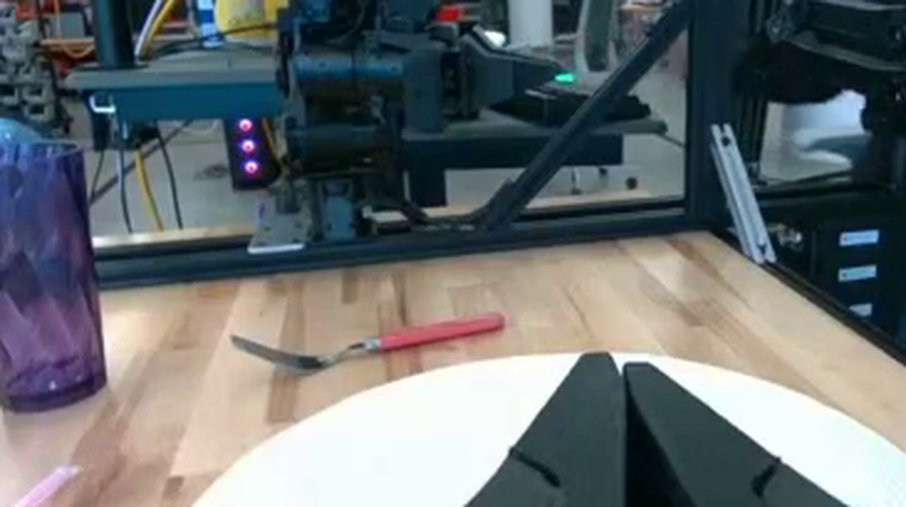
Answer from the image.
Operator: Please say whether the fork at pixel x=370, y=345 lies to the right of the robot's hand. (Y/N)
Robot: N
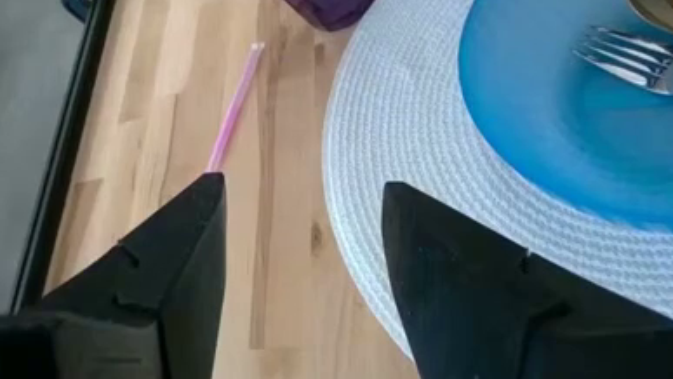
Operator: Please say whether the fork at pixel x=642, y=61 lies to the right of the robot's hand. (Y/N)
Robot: Y
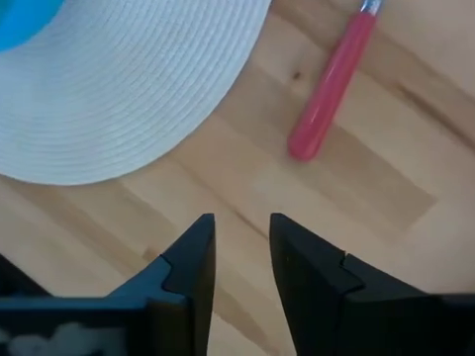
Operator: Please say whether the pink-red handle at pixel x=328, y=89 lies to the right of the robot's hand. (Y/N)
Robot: Y
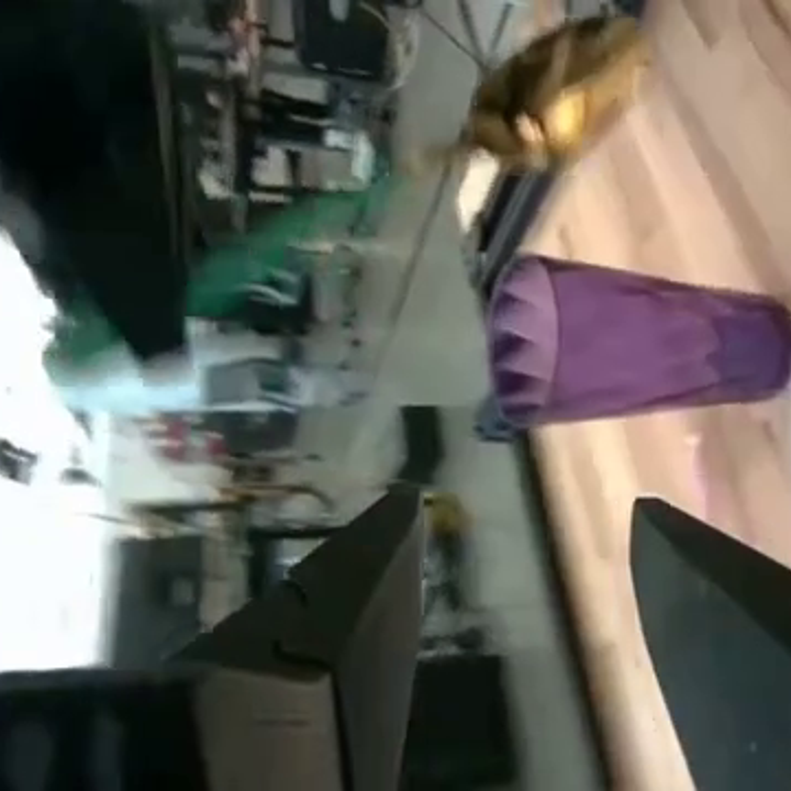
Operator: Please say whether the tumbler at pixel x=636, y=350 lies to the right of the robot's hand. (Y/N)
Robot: Y
